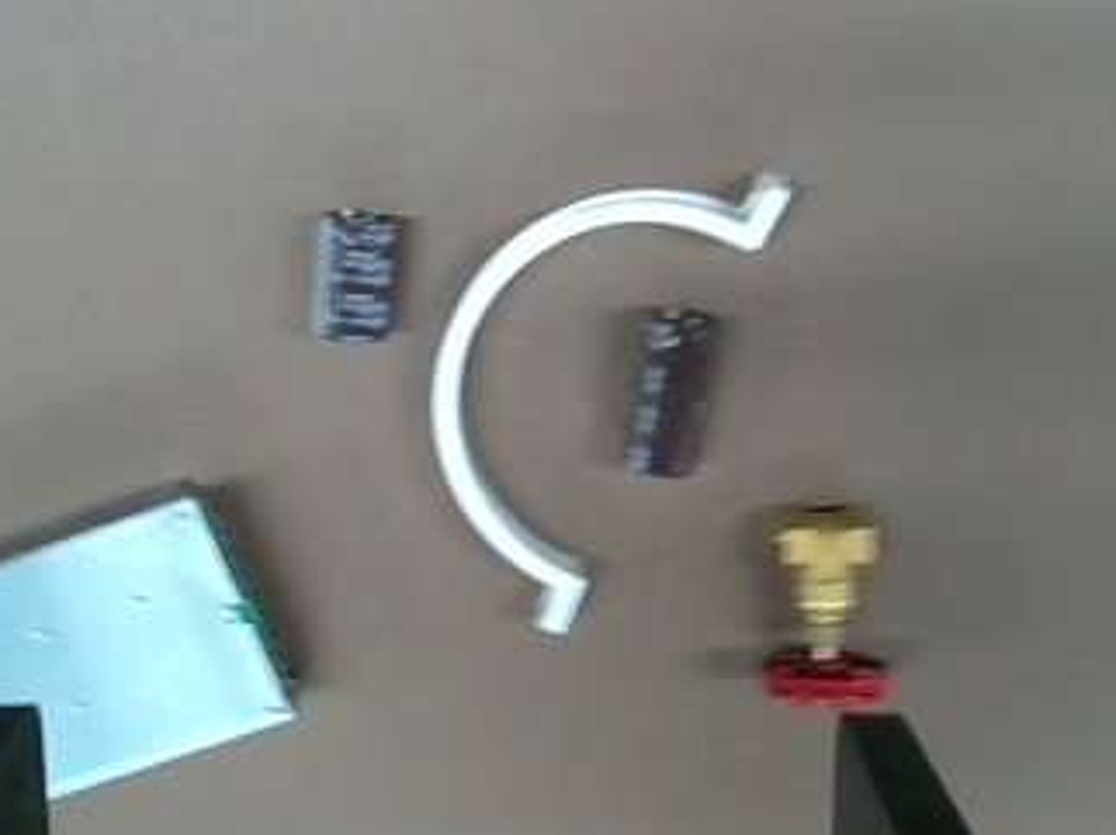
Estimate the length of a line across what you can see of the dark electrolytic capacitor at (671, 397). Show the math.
Actual span ≈ 6.6 cm
Opposite edges: (658, 476), (686, 309)
Span in the image = √((686 − 658)² + (476 − 309)²) = 169 px
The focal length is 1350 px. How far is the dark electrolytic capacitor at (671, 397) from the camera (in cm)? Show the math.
Depth = focal length × actual span ÷ span in the image = 1350 × 6.6 ÷ 169 = 52.7 cm
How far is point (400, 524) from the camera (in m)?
0.552
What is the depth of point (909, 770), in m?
0.135
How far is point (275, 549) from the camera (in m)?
0.555
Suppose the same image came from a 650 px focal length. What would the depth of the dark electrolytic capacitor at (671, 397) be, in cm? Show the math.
Depth = focal length × actual span ÷ span in the image = 650 × 6.6 ÷ 169 = 25.4 cm
